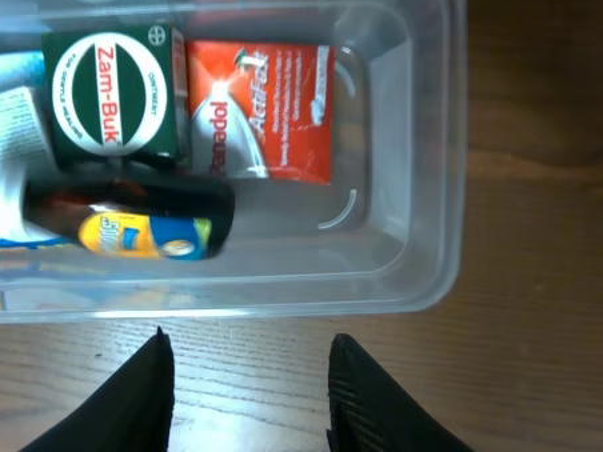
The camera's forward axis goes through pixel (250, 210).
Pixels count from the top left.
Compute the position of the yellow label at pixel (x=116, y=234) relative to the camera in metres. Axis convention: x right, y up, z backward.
-0.064, -0.011, -0.205
